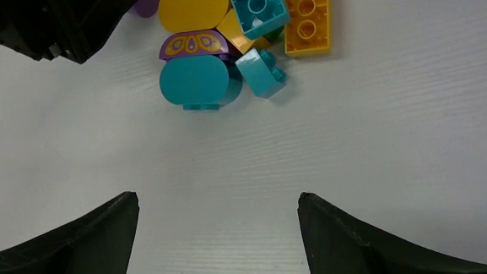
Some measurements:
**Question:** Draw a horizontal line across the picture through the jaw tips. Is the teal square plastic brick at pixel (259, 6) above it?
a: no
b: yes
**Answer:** b: yes

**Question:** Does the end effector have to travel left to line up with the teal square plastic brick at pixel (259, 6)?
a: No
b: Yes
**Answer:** a: No

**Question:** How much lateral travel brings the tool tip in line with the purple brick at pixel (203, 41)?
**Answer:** Left: 0.4 inches.

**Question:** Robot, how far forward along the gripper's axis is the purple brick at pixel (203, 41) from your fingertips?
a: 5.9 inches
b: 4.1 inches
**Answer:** a: 5.9 inches

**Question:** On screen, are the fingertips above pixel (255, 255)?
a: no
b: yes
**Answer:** b: yes

